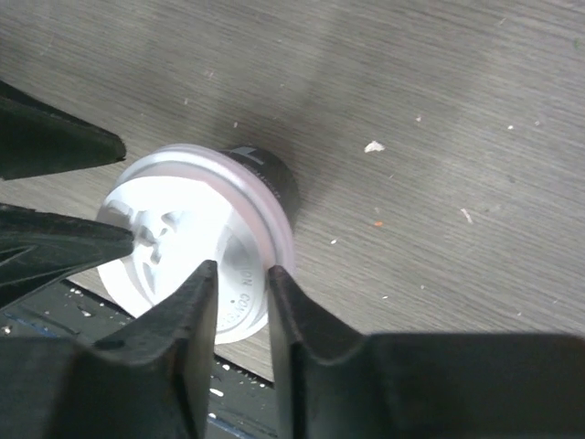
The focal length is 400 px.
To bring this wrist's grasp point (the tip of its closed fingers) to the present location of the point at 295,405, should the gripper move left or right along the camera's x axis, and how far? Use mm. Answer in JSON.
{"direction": "right", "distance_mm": 20}

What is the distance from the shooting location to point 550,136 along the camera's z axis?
215 mm

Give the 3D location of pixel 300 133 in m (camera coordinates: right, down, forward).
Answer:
(0.004, -0.050, 0.237)

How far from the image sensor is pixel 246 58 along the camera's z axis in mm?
227

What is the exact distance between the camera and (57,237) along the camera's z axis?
0.427 ft

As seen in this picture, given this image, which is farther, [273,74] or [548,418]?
[273,74]

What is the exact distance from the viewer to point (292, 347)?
0.251 feet

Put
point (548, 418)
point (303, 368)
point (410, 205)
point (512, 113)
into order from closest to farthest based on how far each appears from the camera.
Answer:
point (548, 418), point (303, 368), point (512, 113), point (410, 205)

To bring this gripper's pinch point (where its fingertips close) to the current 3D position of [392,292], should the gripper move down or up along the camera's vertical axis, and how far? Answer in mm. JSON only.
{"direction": "down", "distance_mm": 27}

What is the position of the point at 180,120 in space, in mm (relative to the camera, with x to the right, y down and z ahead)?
(-72, -63, 246)

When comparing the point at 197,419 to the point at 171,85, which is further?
the point at 171,85

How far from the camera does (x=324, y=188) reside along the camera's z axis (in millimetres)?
245

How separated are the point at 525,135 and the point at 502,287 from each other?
0.089 m

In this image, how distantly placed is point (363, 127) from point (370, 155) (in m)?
0.017

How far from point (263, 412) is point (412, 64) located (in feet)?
0.890

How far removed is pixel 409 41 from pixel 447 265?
129 millimetres

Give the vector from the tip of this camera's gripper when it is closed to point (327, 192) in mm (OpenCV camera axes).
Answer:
(40, -36, 98)

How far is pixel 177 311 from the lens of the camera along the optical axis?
3.67 inches

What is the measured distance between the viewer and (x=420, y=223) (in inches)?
9.53

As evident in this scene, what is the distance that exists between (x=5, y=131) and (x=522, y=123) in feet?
0.799

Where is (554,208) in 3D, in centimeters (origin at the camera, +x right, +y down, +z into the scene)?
(13.9, -0.5, 22.7)

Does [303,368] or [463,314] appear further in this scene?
[463,314]

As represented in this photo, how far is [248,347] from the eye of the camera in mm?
297

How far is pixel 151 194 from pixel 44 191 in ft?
0.644

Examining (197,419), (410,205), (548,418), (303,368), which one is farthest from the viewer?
(410,205)

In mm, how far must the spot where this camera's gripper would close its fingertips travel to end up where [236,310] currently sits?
19

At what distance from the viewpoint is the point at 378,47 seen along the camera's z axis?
214mm
